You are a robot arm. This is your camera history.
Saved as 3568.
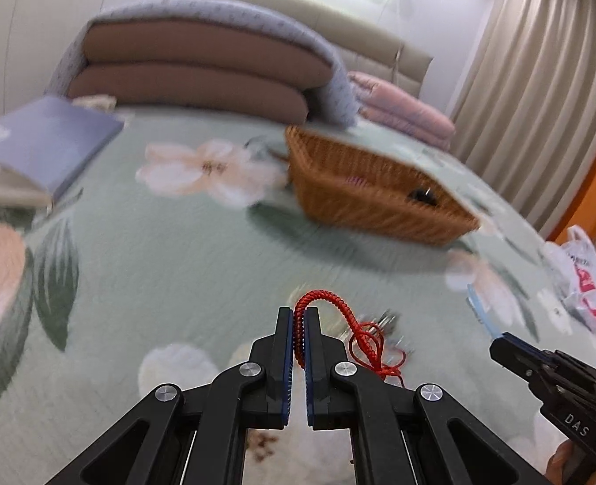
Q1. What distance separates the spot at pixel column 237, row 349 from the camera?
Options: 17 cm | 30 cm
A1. 17 cm

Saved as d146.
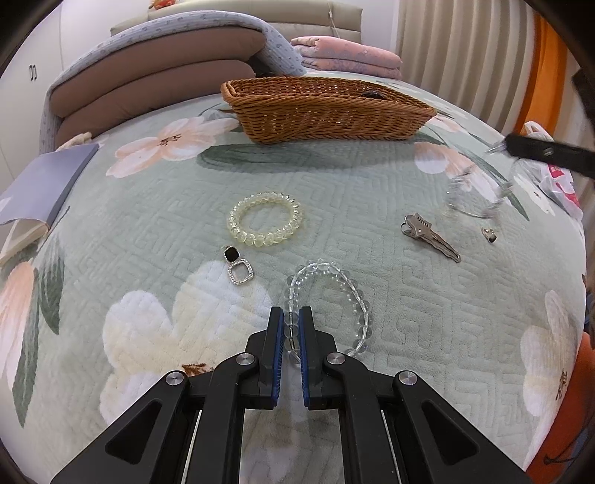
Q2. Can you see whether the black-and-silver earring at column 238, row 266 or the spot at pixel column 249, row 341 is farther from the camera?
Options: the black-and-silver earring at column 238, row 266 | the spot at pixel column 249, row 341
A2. the black-and-silver earring at column 238, row 266

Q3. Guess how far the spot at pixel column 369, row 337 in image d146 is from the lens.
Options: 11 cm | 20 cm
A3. 11 cm

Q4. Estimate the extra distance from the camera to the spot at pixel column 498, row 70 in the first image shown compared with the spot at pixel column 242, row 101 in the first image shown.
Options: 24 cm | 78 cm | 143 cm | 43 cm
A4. 78 cm

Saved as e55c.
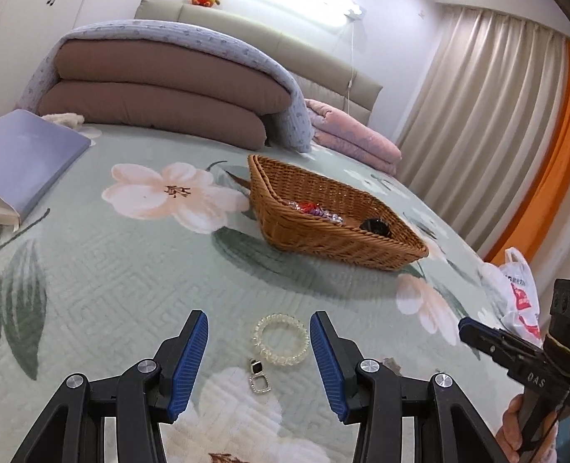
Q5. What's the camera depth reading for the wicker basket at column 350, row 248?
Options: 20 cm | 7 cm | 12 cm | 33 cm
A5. 33 cm

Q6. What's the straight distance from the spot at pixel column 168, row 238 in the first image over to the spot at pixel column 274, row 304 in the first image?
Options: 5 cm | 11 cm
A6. 11 cm

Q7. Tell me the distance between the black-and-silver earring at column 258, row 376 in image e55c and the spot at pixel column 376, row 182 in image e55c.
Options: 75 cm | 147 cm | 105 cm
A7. 105 cm

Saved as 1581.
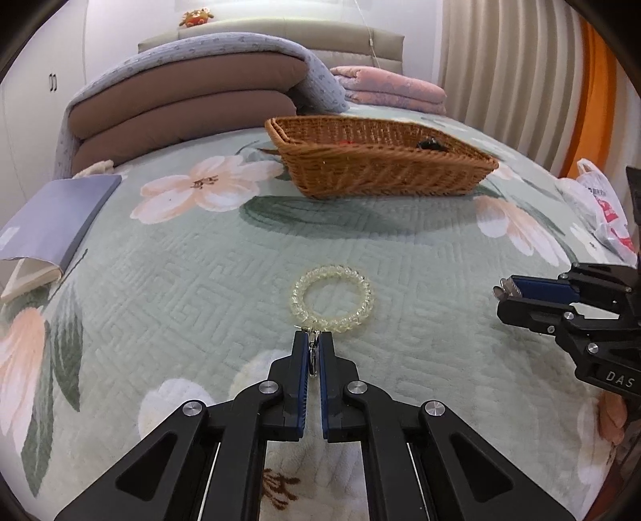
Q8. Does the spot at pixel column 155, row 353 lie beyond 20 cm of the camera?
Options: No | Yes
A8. No

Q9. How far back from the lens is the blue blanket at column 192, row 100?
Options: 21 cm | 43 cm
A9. 43 cm

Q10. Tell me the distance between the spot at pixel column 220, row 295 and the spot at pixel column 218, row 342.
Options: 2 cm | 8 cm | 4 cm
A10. 4 cm

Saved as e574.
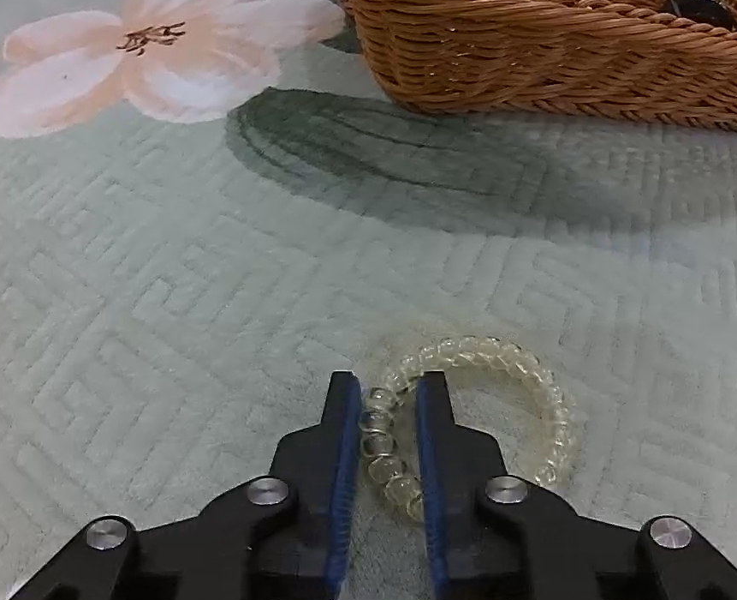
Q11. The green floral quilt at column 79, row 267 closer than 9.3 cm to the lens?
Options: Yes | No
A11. No

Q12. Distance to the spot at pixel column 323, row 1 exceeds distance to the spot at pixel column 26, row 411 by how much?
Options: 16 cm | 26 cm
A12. 16 cm

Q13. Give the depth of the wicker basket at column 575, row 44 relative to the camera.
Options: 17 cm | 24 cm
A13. 17 cm

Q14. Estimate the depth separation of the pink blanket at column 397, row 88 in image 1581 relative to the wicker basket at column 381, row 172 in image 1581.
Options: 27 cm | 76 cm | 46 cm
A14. 76 cm

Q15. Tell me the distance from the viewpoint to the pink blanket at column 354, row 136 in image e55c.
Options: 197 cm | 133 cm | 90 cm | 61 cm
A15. 133 cm

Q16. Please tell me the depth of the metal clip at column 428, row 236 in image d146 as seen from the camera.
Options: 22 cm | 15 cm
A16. 15 cm

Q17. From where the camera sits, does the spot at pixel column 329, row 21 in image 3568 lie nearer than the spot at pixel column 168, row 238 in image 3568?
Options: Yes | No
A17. No

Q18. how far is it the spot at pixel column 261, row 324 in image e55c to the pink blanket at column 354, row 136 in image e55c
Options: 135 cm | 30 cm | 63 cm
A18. 135 cm

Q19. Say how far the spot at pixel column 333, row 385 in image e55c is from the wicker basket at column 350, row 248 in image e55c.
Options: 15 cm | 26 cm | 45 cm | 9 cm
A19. 26 cm

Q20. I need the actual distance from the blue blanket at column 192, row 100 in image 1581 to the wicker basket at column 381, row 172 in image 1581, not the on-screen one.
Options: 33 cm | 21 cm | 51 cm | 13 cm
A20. 51 cm

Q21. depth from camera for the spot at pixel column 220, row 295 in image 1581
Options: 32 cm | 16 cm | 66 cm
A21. 16 cm

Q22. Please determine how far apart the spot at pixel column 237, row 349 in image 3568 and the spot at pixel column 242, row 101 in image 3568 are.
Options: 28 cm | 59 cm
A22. 59 cm

